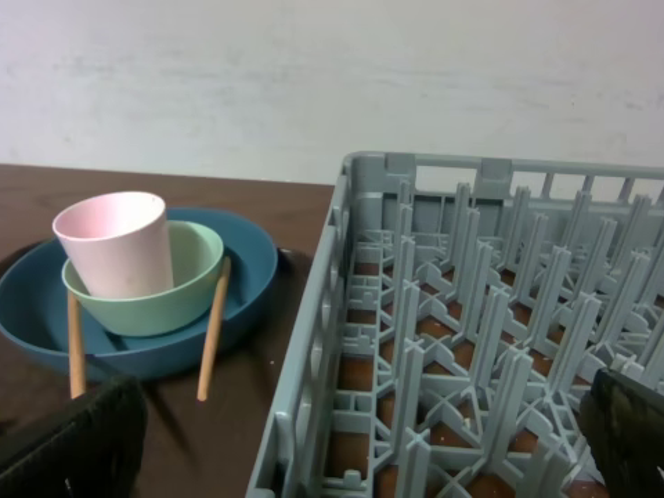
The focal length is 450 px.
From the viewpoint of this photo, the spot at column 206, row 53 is 56 cm away.
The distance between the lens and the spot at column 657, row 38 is 50 cm.
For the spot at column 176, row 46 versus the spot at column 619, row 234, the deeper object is the spot at column 176, row 46.
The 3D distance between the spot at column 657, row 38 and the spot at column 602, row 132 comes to 12 cm.
